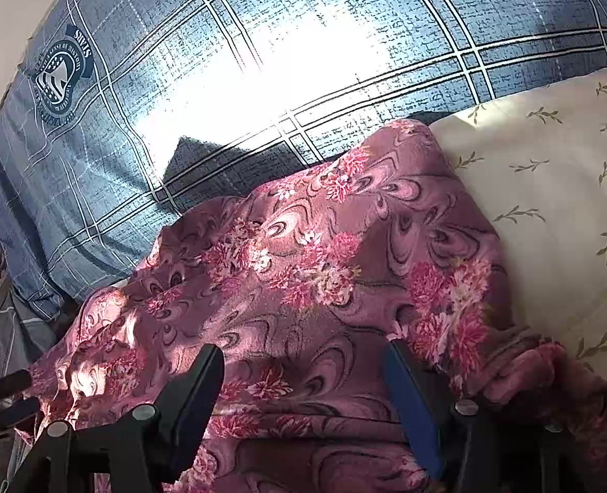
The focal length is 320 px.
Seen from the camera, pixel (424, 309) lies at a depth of 12 cm.
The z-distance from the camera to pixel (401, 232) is 15 cm.
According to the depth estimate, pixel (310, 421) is 9 cm from the camera.
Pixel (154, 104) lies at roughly 27 cm from the camera.
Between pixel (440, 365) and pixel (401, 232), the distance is 7 cm.
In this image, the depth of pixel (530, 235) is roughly 11 cm.
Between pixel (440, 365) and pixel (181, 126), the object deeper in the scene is pixel (181, 126).
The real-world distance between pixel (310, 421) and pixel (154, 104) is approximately 31 cm.
